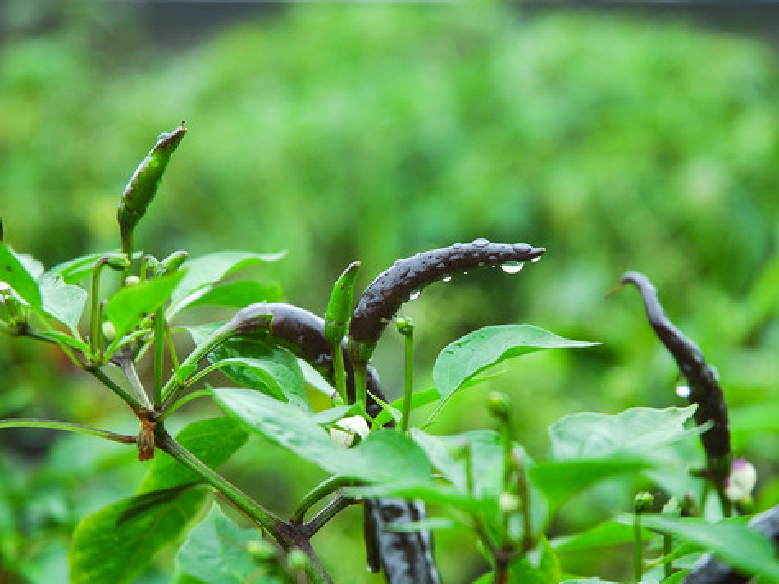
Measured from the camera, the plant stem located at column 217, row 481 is 11.2 inches away.
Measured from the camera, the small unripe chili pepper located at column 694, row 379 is 12.7 inches away.
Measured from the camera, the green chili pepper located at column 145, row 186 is 11.7 inches away.
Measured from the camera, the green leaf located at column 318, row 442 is 9.8 inches away.
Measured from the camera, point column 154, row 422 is 11.4 inches away.
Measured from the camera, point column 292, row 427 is 10.0 inches away.
